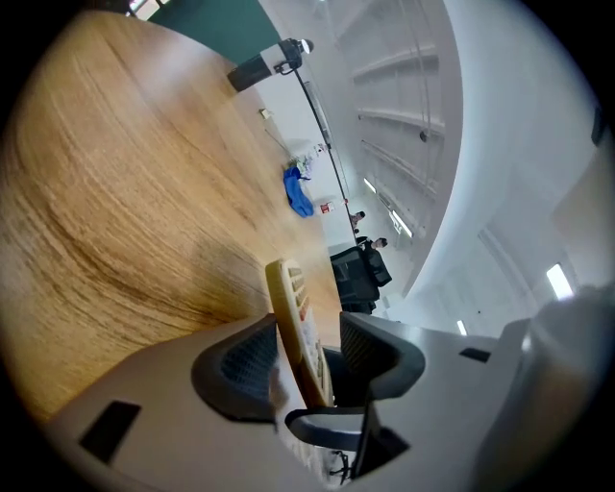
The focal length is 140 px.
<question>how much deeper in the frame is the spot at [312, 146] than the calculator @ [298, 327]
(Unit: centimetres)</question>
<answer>Approx. 53.9 cm.</answer>
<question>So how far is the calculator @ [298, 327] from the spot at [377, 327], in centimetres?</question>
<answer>Approx. 4.8 cm.</answer>
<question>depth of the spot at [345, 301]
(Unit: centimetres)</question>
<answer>Approx. 106.0 cm.</answer>
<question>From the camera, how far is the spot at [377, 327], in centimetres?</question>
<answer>Approx. 6.4 cm.</answer>
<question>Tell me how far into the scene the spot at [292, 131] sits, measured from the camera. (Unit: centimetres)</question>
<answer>Approx. 62.5 cm.</answer>
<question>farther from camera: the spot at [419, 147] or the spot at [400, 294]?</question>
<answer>The spot at [400, 294].</answer>
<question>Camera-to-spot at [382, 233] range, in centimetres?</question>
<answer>Approx. 469.1 cm.</answer>
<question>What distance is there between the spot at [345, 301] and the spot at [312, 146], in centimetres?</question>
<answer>Approx. 104.6 cm.</answer>
